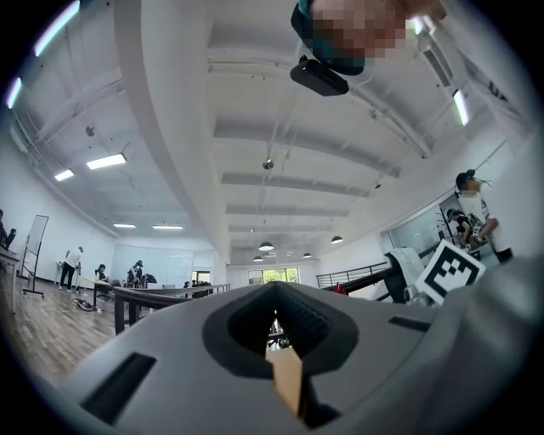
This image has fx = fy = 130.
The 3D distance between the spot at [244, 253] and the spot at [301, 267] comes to 3.08 meters.
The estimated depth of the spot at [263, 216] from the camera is 4.99 meters.
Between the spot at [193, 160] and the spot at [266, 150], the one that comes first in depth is the spot at [193, 160].
